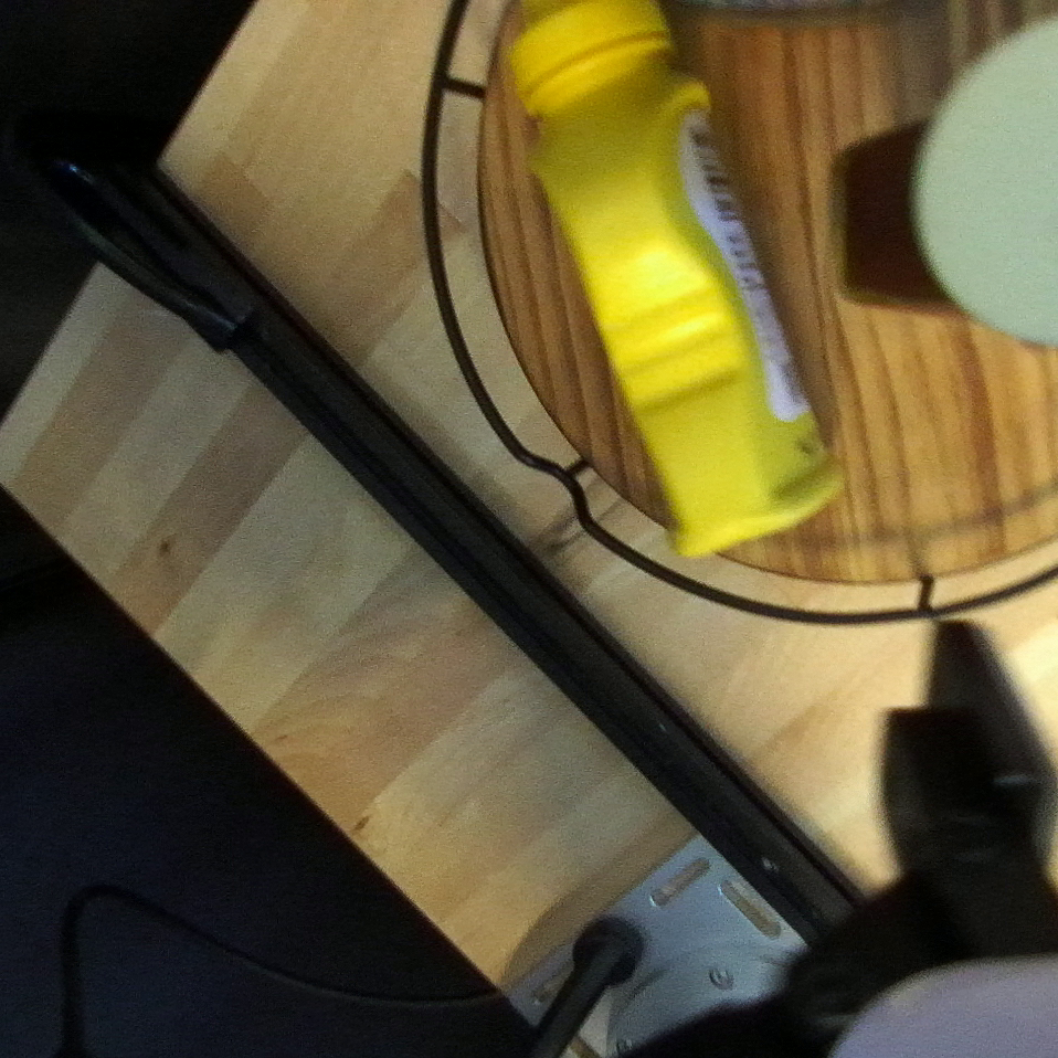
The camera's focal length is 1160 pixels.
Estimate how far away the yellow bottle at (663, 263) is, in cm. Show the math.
True size ≈ 4.2 cm
Opposite edges: (584, 291), (749, 234)
Size in the image = √((749 - 584)² + (291 - 234)²) = 175 px
Depth = focal length · true size / size in the image = 1160 · 4.2 / 175 = 27.8 cm
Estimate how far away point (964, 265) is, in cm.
13.4
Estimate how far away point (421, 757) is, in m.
0.46
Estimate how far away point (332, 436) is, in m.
0.40
